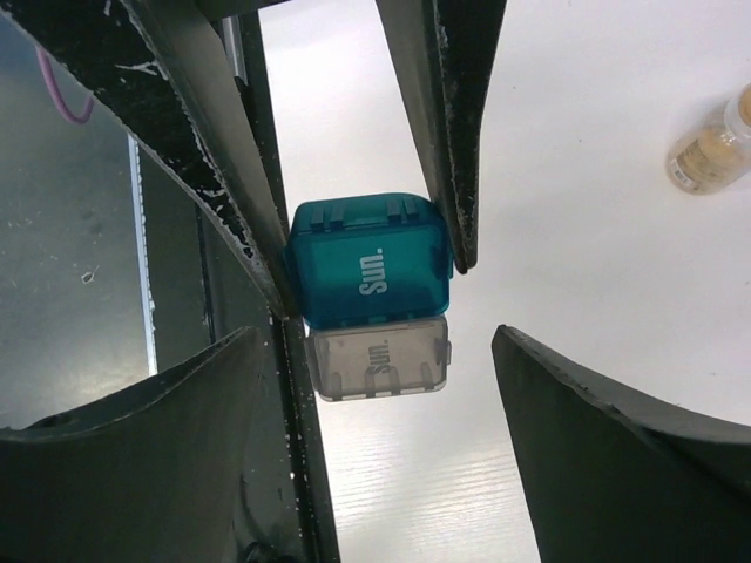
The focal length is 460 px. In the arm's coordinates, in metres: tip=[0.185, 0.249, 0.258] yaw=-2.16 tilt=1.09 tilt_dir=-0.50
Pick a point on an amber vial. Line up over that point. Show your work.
Amber vial: pixel (710, 157)
Where the gripper would land: (377, 336)
Gap right in the image ≈ 0.204 m
Gap up in the image ≈ 0.135 m
Image right, in the arm's axes = (cos(yaw), sin(yaw)) = (cos(-2.16), sin(-2.16)) = (-0.556, -0.831)
Image up, in the arm's axes = (-sin(yaw), cos(yaw)) = (0.831, -0.556)
Move = gap right × image right + gap up × image up = 0.204 × (-0.556, -0.831) + 0.135 × (0.831, -0.556) = (-0.001, -0.245) m
New position = tip + move = (0.185, 0.249) + (-0.001, -0.245) = (0.184, 0.004) m
Distance to move = √((-0.001)² + (-0.245)²) = 0.245 m
Lined up to begin with (within 0.02 m)? 0.245 ≥ 0.02, so no
